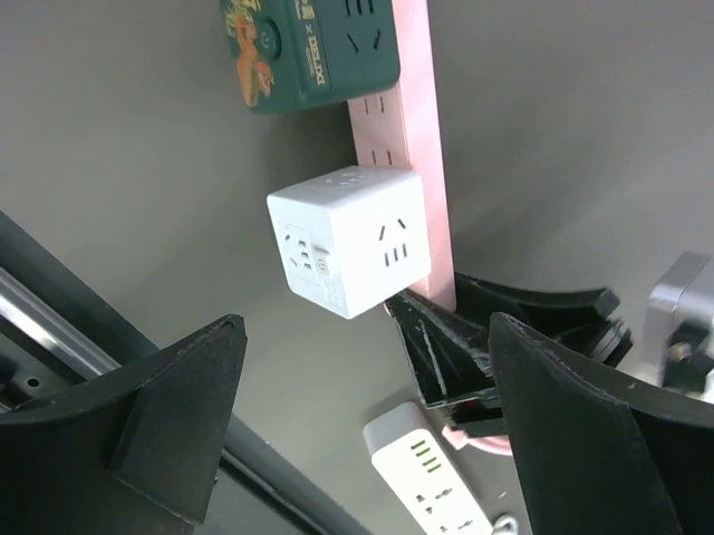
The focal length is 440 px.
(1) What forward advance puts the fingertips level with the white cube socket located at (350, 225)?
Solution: Roughly 6.4 centimeters
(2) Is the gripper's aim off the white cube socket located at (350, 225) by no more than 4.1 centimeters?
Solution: Yes
